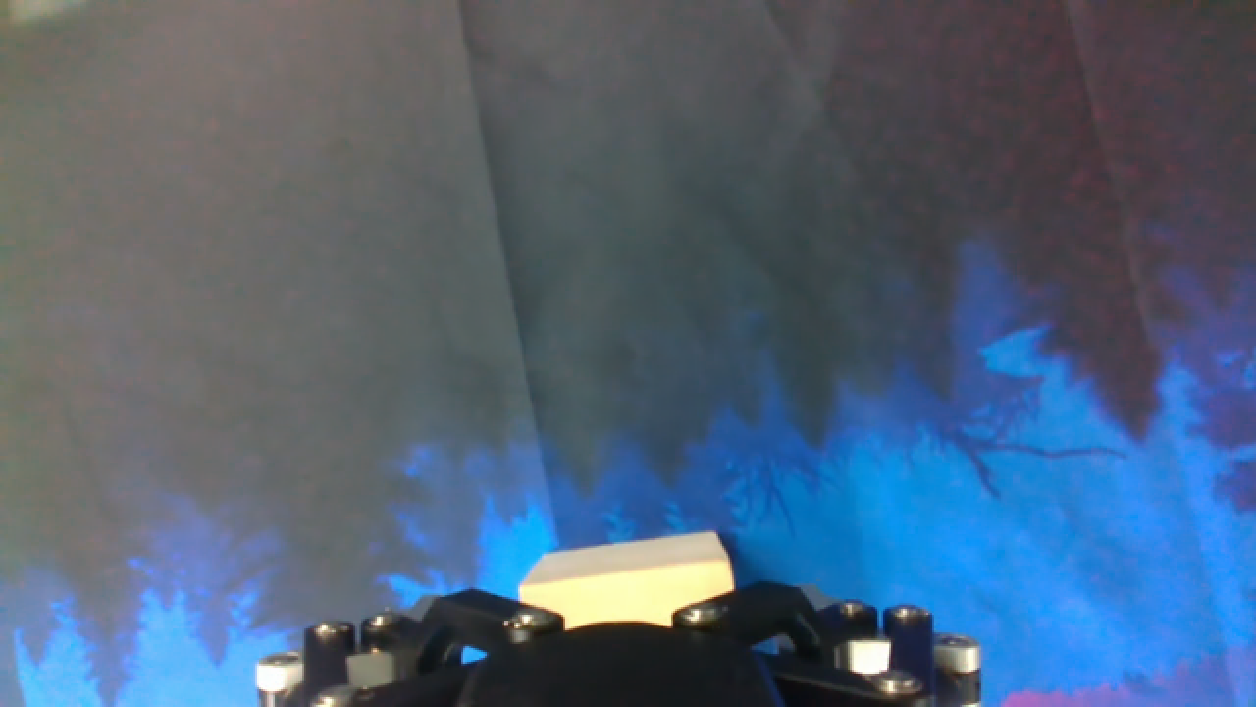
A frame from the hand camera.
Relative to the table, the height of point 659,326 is 0.0 centimeters.
